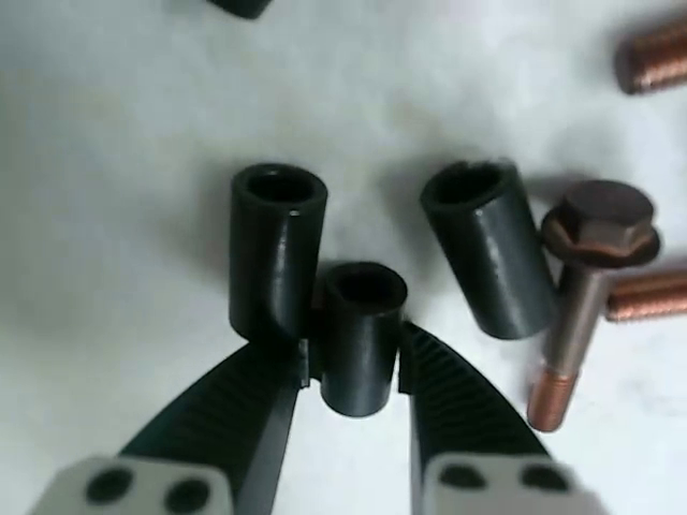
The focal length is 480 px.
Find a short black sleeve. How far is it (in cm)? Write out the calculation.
Location: (364, 338)
Edge pixels: (320, 335), (398, 343)
Size in the image = sqrt((398 - 320)**2 + (343 - 335)**2) = 78 px
True size ~ 1.8 cm
Distance = focal length * true size / size in the image = 480 * 1.8 / 78 = 11.1 cm
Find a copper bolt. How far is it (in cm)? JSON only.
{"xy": [585, 283], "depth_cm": 10.0}
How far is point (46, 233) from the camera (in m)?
0.109
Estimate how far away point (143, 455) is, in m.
0.081
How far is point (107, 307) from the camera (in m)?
0.122
